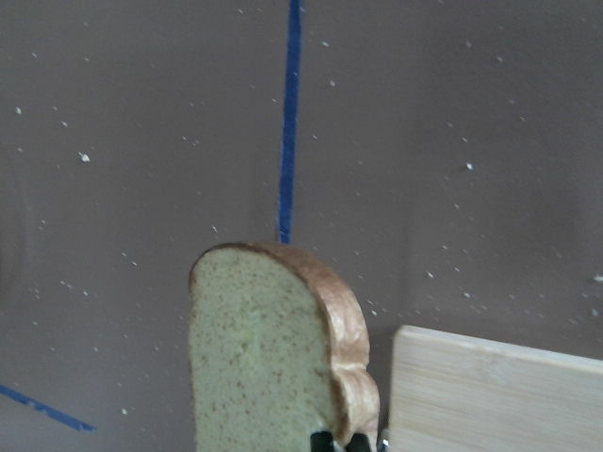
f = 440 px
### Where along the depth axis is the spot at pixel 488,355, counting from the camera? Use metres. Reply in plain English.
The spot at pixel 488,355 sits 0.21 m from the camera.

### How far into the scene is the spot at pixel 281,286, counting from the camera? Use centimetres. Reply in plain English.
The distance between the lens and the spot at pixel 281,286 is 15 cm.

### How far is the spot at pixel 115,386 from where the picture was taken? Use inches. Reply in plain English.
The spot at pixel 115,386 lies at roughly 15 in from the camera.

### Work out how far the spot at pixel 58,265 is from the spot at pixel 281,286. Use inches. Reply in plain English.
The straight-line distance between the spot at pixel 58,265 and the spot at pixel 281,286 is 12 in.

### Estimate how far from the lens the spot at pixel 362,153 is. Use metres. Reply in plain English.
The spot at pixel 362,153 has a depth from the camera of 0.26 m.

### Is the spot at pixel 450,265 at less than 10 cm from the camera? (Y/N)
N

